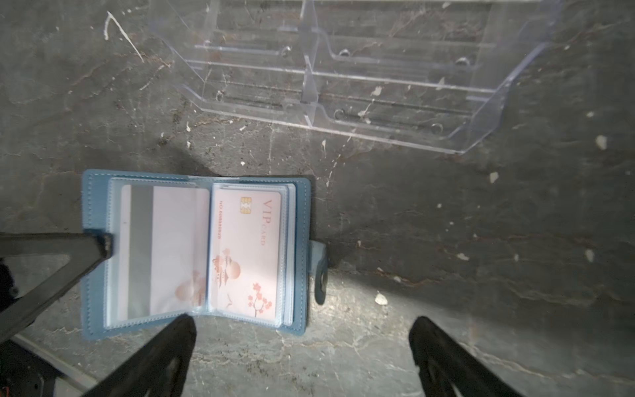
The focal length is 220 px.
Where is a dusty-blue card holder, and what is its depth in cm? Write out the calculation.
Position in the image: (96, 192)
Endpoints: (110, 254), (326, 256)
Apparent size = sqrt((326 - 110)^2 + (256 - 254)^2) = 216 px
Actual size ≈ 14.8 cm
Distance = focal length * actual size / apparent size = 220 * 14.8 / 216 = 15.1 cm
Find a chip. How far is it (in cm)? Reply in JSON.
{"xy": [246, 205], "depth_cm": 16.6}
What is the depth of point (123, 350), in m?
0.212
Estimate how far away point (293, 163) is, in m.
0.165
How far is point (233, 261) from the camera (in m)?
0.169
